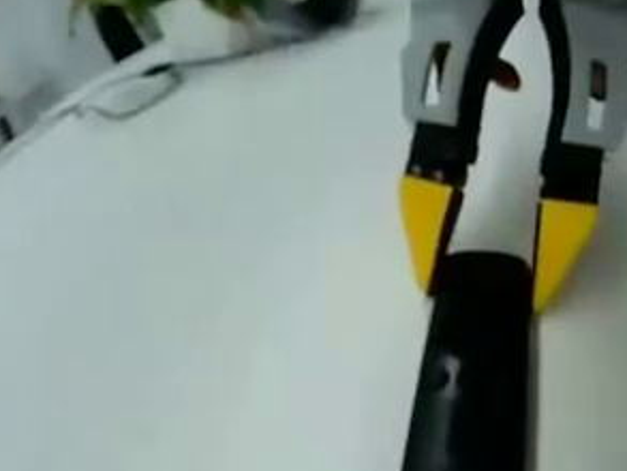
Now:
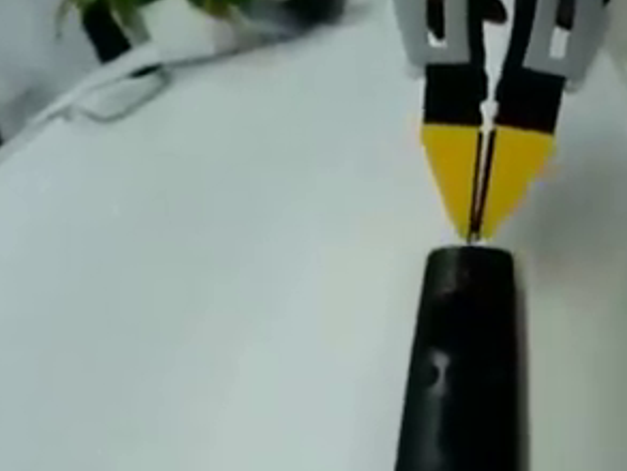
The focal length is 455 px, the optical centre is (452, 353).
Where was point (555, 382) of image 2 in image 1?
[561, 387]
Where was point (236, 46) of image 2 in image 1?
[249, 47]
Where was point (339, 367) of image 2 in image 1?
[347, 367]
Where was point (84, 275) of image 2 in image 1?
[94, 270]
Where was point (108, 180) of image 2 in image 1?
[119, 178]
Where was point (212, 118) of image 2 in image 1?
[225, 119]
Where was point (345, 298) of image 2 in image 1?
[355, 300]
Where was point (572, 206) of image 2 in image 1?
hidden
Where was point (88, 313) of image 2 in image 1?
[98, 308]
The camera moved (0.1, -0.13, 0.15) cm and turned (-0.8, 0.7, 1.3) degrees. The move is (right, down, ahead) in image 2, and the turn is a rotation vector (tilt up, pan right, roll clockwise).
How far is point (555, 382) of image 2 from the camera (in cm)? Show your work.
Same point in image 1: (561, 387)
Lens distortion: small
Corrected for the turn = (561, 387) rotated by (0.8, -0.7, -1.3) degrees = (556, 378)
Disparity in y = 378 - 382 = -4 px, too small to triangulate
Depth ≈ 17.1 cm
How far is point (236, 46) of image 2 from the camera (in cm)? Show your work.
Same point in image 1: (249, 47)
Lens distortion: too large to triangulate
Depth ≈ 49.9 cm
